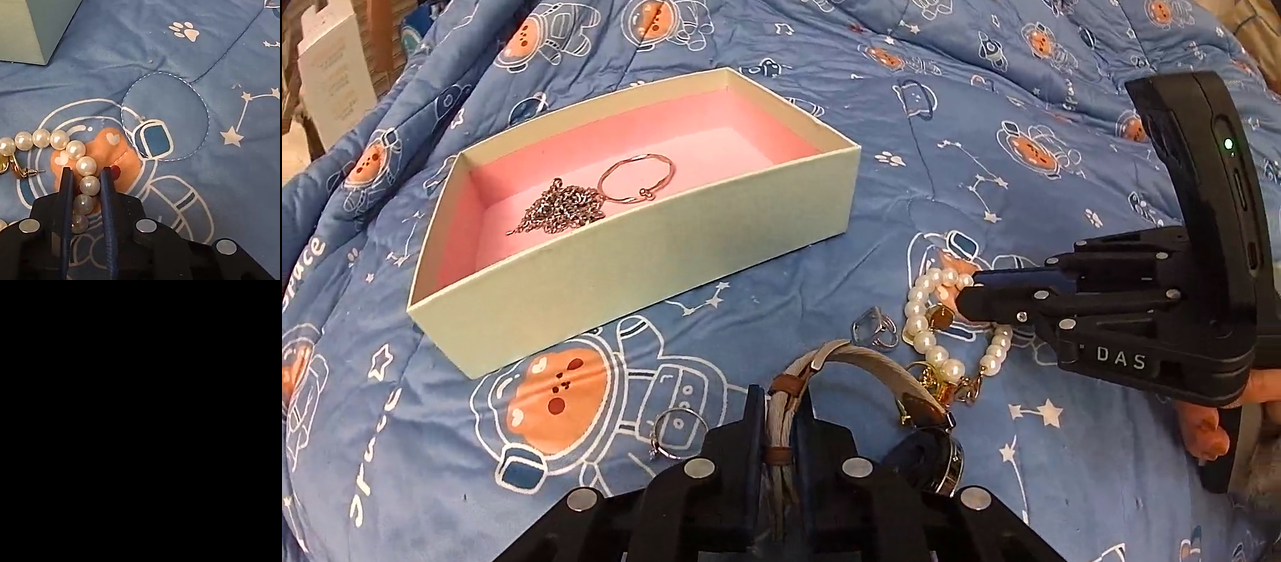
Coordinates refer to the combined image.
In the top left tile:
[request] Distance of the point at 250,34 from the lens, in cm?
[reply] Estimated at 17.8cm.
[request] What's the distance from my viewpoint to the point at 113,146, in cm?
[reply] Estimated at 13.3cm.
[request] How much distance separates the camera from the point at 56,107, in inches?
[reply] 5.4in, roughly.
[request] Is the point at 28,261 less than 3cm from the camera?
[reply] no
